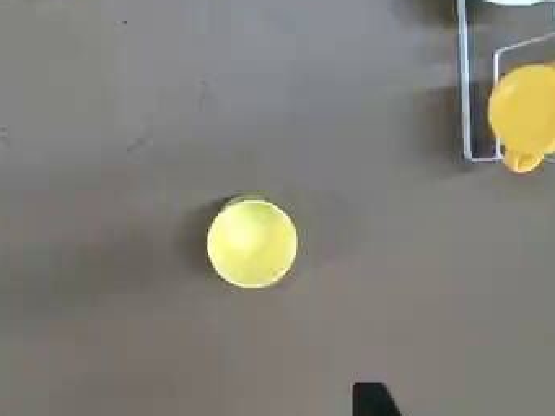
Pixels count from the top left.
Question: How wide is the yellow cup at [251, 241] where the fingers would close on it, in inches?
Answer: Around 3.0 inches.

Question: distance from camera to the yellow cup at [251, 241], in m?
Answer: Around 0.543 metres.

